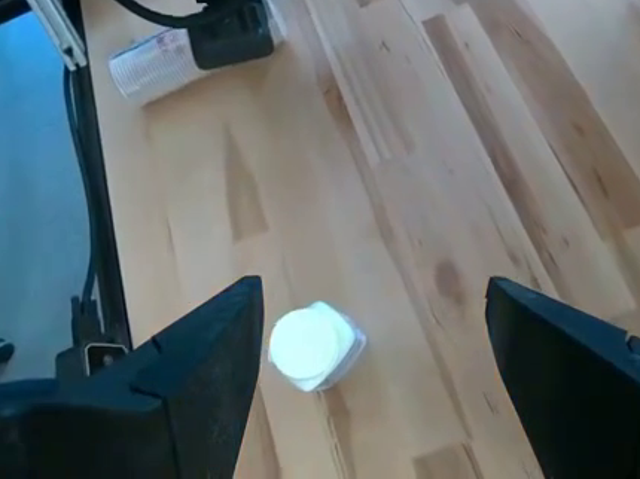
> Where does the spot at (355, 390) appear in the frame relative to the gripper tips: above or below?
below
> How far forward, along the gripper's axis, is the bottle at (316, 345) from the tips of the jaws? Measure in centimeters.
13.7
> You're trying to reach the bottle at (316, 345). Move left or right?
left
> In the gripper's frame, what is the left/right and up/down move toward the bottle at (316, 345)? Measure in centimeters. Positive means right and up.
[-2.2, -11.3]
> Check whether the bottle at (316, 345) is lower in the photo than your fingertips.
yes
